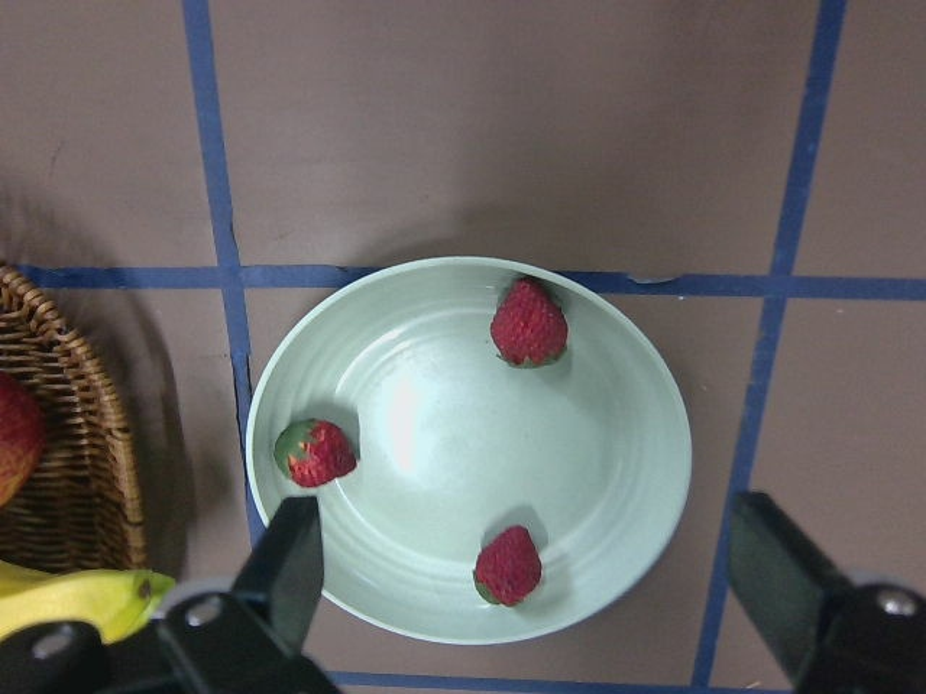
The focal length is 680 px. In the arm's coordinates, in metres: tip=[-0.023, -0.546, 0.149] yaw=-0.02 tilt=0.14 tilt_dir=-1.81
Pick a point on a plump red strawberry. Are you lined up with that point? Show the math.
Plump red strawberry: pixel (528, 328)
Where the gripper would land: (518, 342)
Offset right in the image ≈ 0.004 m
Offset up in the image ≈ 0.006 m
Image right, in the arm's axes = (cos(yaw), sin(yaw)) = (cos(-0.02), sin(-0.02)) = (1.000, -0.020)
Image up, in the arm's axes = (-sin(yaw), cos(yaw)) = (0.020, 1.000)
Move = offset right × image right + offset up × image up = 0.004 × (1.000, -0.020) + 0.006 × (0.020, 1.000) = (0.004, 0.006) m
New position = tip + move = (-0.023, -0.546) + (0.004, 0.006) = (-0.019, -0.540) m
Length of the move = √(0.004² + 0.006²) = 0.007 m
Lined up (within 0.02 m)? 0.007 < 0.02, so yes
